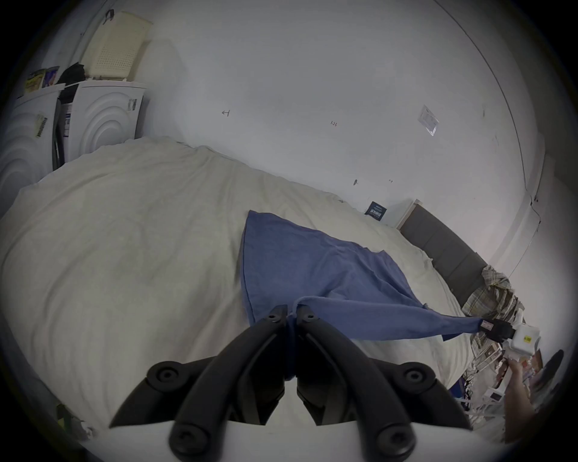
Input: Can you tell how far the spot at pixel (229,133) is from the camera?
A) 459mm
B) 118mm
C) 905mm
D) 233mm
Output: C)
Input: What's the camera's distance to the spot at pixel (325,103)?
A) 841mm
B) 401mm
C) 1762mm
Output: A)
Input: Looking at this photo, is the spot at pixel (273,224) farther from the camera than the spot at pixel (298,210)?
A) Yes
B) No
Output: B)
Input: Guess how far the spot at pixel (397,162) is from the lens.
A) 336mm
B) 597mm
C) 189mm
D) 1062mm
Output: D)
